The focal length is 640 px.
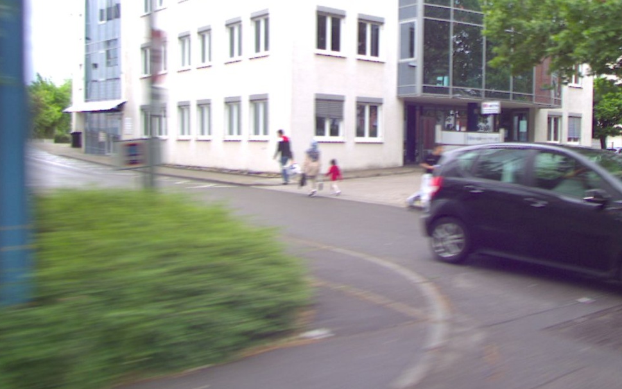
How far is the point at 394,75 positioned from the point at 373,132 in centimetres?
283

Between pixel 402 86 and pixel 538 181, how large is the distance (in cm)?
1872

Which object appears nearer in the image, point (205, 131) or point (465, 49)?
point (205, 131)

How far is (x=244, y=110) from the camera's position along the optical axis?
87.3ft

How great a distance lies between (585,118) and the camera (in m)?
36.3

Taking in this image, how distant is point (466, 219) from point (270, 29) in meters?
18.4

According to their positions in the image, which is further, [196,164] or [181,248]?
[196,164]

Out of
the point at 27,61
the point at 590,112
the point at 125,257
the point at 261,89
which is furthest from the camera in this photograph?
the point at 590,112

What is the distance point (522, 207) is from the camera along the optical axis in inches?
289

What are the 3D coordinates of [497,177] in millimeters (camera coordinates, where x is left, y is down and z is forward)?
(-2312, -202, 7734)

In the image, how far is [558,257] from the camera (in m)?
7.12

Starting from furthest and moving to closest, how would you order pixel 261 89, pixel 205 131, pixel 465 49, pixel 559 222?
pixel 465 49, pixel 205 131, pixel 261 89, pixel 559 222

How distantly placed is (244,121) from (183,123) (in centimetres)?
649

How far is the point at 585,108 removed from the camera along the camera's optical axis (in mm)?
36202

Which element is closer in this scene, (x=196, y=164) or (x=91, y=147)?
(x=196, y=164)

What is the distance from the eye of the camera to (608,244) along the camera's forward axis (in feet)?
21.5

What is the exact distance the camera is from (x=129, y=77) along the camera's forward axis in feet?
119

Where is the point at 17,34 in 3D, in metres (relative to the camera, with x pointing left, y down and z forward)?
(1.81, -0.95, 4.03)

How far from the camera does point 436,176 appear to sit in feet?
28.0

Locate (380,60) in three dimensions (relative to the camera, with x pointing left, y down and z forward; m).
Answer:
(-2.93, -5.40, 26.35)

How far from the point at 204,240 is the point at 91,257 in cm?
95

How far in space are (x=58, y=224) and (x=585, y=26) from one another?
1339 centimetres

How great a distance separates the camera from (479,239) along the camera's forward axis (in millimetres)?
7735
